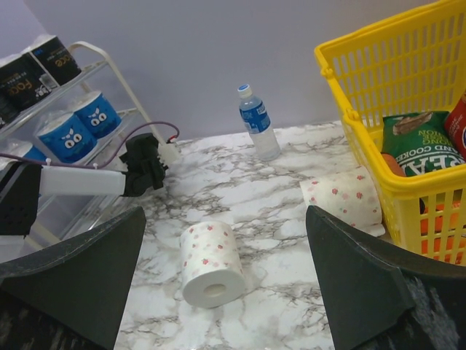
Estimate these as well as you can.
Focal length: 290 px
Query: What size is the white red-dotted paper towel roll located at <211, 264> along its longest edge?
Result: Roughly 15.0 cm
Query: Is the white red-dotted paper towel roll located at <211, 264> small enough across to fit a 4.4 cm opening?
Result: No
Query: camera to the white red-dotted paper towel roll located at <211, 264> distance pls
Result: Roughly 46.6 cm
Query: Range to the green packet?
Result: Roughly 52.3 cm
